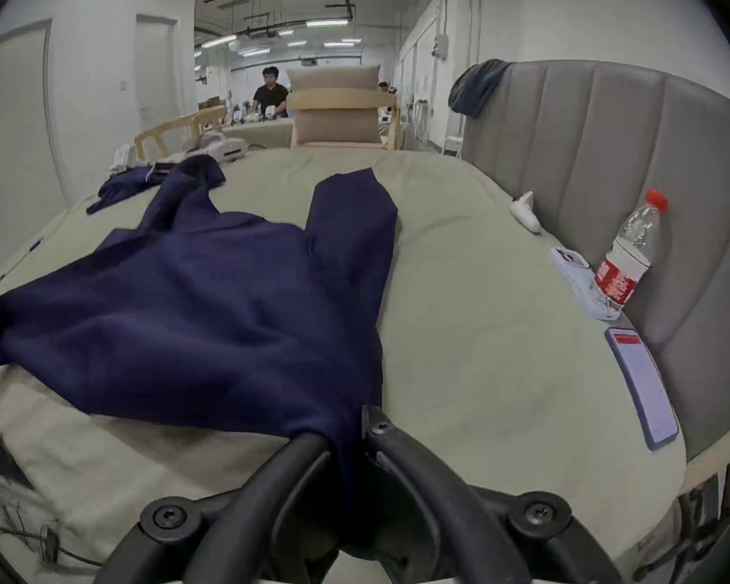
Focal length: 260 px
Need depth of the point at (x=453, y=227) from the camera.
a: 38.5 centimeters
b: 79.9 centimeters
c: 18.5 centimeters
a
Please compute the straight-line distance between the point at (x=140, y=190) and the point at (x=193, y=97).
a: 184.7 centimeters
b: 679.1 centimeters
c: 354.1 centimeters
c
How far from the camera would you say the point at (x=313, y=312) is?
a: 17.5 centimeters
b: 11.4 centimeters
a
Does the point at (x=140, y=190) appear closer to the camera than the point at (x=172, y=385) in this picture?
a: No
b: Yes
a
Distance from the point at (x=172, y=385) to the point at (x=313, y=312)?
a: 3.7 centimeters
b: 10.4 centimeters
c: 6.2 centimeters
b
